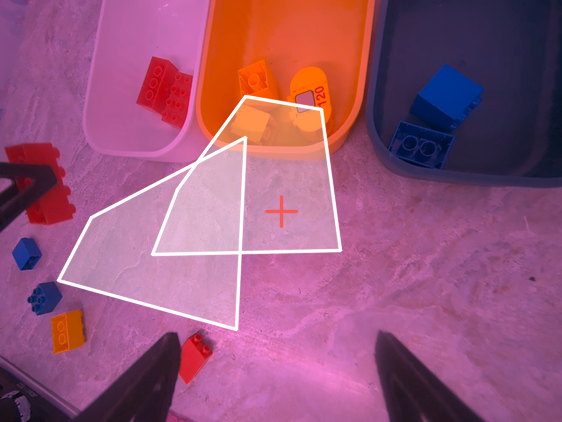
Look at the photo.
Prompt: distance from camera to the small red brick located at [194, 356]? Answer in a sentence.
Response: That's 0.273 m.

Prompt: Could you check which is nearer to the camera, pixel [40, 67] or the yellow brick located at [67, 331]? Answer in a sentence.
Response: That would be the yellow brick located at [67, 331].

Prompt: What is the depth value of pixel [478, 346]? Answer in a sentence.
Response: Its depth is about 0.212 m.

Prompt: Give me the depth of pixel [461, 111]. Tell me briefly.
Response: Somewhere near 0.201 m.

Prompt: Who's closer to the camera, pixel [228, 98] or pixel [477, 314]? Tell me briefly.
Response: Pixel [477, 314], it seems.

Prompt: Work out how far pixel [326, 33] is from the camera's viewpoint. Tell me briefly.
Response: About 0.274 m from the camera.

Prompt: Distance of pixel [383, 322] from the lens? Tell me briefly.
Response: Looks like 0.235 m.

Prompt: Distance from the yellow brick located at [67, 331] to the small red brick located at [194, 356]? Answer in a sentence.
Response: They're about 0.202 m apart.

